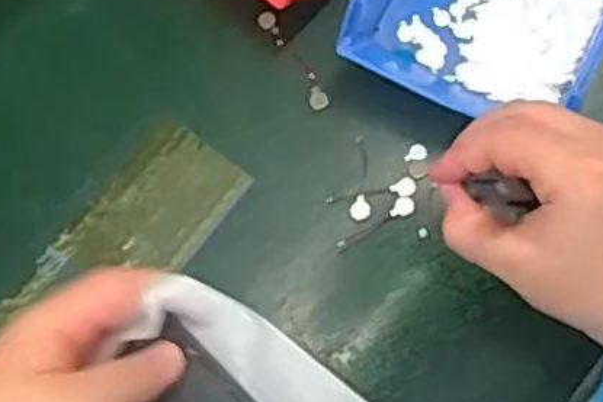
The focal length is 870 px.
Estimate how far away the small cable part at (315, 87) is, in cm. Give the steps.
Endpoints: (262, 10), (326, 110)
Physical span ≈ 6.4 cm
Apparent span = √((326 - 262)² + (110 - 10)²) = 119 px
Distance = focal length · physical span / apparent span = 870 · 6.4 / 119 = 46.8 cm
